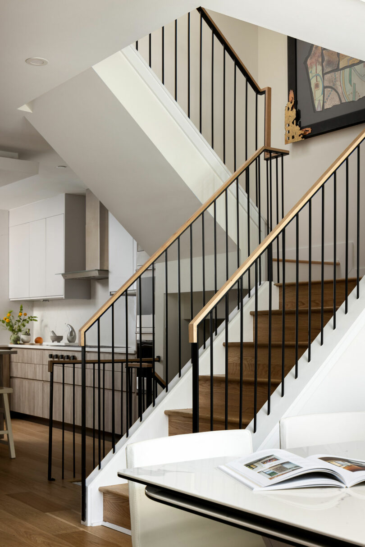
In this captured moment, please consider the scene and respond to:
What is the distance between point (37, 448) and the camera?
555 centimetres

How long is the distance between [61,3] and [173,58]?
122 inches

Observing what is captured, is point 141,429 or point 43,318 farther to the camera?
point 43,318

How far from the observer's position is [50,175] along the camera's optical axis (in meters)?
6.40

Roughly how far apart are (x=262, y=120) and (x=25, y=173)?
247cm

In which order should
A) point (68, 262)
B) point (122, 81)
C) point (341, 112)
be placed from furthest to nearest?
point (68, 262) > point (341, 112) > point (122, 81)

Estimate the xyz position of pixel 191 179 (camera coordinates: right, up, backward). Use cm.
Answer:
(7, 70, -422)

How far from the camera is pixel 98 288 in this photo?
7312mm

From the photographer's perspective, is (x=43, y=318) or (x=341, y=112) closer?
(x=341, y=112)

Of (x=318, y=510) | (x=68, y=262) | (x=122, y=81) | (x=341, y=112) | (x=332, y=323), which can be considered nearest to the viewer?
(x=318, y=510)

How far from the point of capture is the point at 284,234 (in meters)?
2.98

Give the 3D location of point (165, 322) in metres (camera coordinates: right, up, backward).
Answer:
(-0.17, -0.48, -5.52)

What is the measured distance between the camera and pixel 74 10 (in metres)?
2.77

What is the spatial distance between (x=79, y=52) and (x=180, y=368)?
2.09 metres

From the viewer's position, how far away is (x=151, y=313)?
580cm

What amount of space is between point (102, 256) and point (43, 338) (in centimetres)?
199

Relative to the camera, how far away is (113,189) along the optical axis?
4625 millimetres

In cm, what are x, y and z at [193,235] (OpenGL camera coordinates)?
(9, 31, -462)

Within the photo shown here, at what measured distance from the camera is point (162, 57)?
435cm

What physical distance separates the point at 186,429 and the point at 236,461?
182 cm

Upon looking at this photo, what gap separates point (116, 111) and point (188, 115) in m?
0.68

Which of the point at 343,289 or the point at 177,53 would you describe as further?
the point at 177,53

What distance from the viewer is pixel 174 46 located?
18.0ft
